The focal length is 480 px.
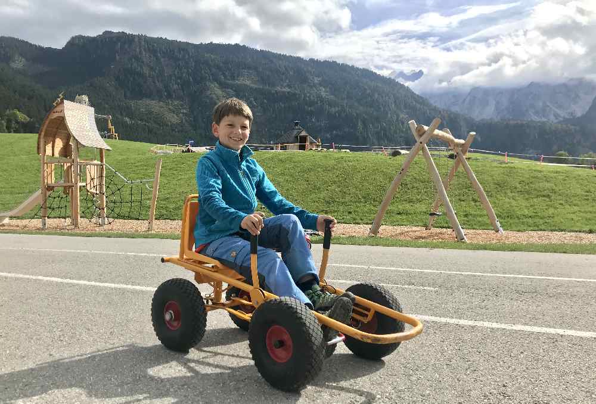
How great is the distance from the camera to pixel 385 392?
9.36 feet

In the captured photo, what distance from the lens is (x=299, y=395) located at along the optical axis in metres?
2.82

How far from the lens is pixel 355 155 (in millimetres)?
28891

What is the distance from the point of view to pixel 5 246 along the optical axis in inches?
399

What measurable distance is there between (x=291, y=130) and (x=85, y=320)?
203 ft

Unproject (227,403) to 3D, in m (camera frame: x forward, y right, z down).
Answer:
(2.72, -0.40, 1.15)

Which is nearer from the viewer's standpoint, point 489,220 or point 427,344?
point 427,344

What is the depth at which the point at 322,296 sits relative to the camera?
123 inches

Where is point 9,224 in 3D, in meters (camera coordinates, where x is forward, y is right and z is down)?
(17.44, -10.52, 0.81)

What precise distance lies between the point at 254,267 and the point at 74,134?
1419 centimetres

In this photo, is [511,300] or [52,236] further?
[52,236]

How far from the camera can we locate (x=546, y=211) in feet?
54.7

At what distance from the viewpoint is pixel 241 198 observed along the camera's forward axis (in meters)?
3.71

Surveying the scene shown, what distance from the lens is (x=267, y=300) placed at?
2.97m

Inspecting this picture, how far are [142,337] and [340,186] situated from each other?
17408 mm

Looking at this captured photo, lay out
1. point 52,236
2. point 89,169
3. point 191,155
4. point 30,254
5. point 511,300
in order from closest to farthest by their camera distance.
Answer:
point 511,300 < point 30,254 < point 52,236 < point 89,169 < point 191,155

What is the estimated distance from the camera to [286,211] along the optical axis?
407cm

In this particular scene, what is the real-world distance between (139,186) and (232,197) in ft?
72.0

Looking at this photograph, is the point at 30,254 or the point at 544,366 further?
the point at 30,254

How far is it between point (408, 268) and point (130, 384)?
16.5 ft

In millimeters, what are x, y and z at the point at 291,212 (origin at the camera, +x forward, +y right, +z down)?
(4008, -57, 87)

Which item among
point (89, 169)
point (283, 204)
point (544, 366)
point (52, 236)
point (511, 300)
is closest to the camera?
point (544, 366)

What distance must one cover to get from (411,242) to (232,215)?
8.47m
